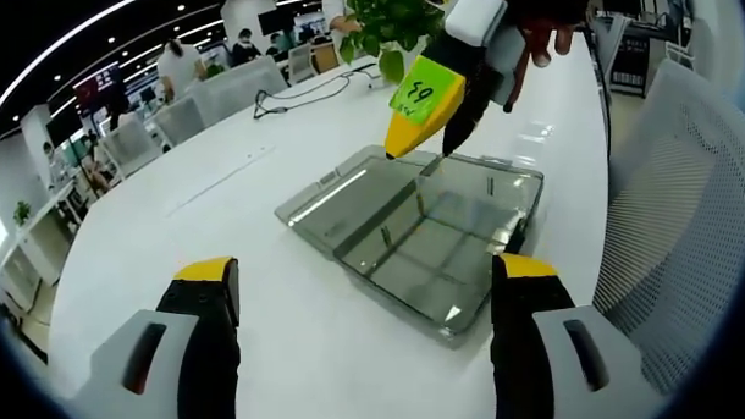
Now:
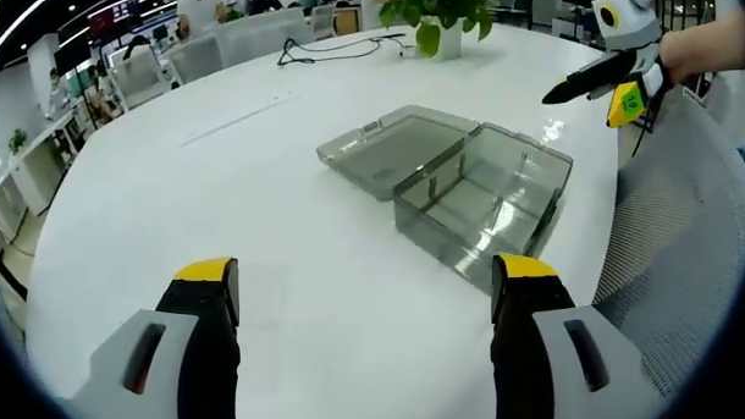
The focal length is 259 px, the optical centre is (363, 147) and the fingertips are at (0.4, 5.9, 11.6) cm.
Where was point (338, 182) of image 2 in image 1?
[297, 243]
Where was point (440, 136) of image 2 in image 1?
[398, 175]
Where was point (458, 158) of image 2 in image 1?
[414, 198]
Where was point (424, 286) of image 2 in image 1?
[383, 344]
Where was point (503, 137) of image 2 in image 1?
[465, 165]
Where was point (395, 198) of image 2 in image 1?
[338, 259]
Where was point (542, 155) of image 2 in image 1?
[509, 176]
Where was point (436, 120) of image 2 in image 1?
[396, 157]
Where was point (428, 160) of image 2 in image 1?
[380, 208]
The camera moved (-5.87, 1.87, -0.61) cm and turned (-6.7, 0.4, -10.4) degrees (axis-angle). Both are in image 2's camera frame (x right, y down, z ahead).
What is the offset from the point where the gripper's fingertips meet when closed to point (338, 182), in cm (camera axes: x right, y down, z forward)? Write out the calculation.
In image 1: (297, 243)
Lens distortion: too large to triangulate
Depth by eye ≈ 28.4 cm
Right of the camera = (x − centre x) × depth / focal length = (338 − 363) × 28.4 / 259 = -2.7 cm
Down from the camera = (y − centre y) × depth / focal length = (182 − 147) × 28.4 / 259 = 3.8 cm
Offset = (right, down, depth) − fingertips = (-2.7, 3.8, 28.4) − (0.4, 5.9, 11.6) = (-3.1, -2.1, 16.8) cm
If I closed now, would that point be between the fingertips? no
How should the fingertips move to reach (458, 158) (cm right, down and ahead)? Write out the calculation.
In image 1: (414, 198)
Lens distortion: too large to triangulate
Depth by eye ≈ 25.7 cm
Right of the camera ≈ 10.0 cm
Down from the camera ≈ 1.2 cm
Offset = (right, down, depth) − fingertips = (10.0, 1.2, 25.7) − (0.4, 5.9, 11.6) = (9.6, -4.7, 14.1) cm
If I closed now, would that point be between the fingertips? no
